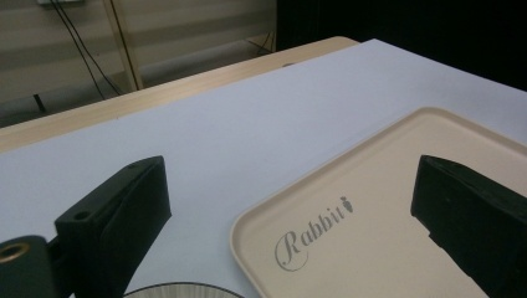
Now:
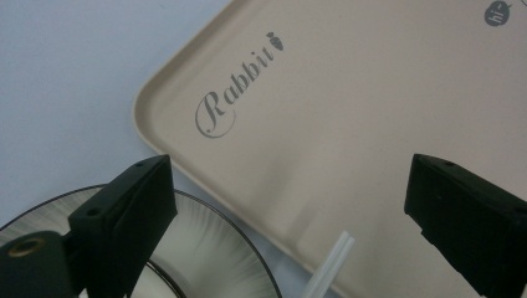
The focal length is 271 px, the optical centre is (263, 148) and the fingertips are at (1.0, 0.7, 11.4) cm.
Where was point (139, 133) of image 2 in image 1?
[232, 248]
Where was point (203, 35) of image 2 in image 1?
[293, 187]
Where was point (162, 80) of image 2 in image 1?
[256, 212]
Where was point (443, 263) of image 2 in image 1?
out of view
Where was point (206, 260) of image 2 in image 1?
out of view
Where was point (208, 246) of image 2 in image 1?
out of view
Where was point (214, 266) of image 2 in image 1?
out of view
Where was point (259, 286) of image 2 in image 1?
out of view
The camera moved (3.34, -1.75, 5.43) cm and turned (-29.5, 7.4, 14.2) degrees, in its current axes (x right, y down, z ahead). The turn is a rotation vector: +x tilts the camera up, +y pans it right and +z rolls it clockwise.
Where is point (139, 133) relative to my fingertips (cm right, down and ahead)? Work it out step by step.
Match in image 1: (232, 248)
Lens distortion: small
Corrected for the turn = (232, 248) rotated by (29.5, -7.4, -14.2) degrees = (206, 114)
Disparity in x = 206 - 139 = 67 px
Pixels from centre = 206 - 263 = -57 px
Depth = (focal length · move right - pixels from centre · move ahead) / disparity = (271 · 3.34 - (-57) · 5.43) / 67 = (905.14 - (-309.51)) / 67 = 1214.65 / 67 = 18.1 cm
Right of the camera = (x - centre x) · depth / focal length = (139 - 263) · 18.1 / 271 = -8.3 cm
Down from the camera = (y - centre y) · depth / focal length = (133 - 148) · 18.1 / 271 = -1.0 cm
From the fingertips = (right, down, depth) - fingertips = (-8.3, -1.0, 18.1) - (1.0, 0.7, 11.4) = (-9.3, -1.7, 6.7) cm
Would closing now pinch that exact spot? no
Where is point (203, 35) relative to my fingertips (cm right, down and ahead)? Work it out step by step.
Match in image 1: (293, 187)
Lens distortion: small
Corrected for the turn = (293, 187) rotated by (29.5, -7.4, -14.2) degrees = (249, 39)
Disparity in x = 249 - 203 = 46 px
Pixels from centre = 249 - 263 = -14 px
Depth = (focal length · move right - pixels from centre · move ahead) / disparity = (271 · 3.34 - (-14) · 5.43) / 46 = (905.14 - (-76.02)) / 46 = 981.16 / 46 = 21.3 cm
Right of the camera = (x - centre x) · depth / focal length = (203 - 263) · 21.3 / 271 = -4.7 cm
Down from the camera = (y - centre y) · depth / focal length = (35 - 148) · 21.3 / 271 = -8.9 cm
From the fingertips = (right, down, depth) - fingertips = (-4.7, -8.9, 21.3) - (1.0, 0.7, 11.4) = (-5.7, -9.6, 9.9) cm
Would closing now pinch that exact spot? no
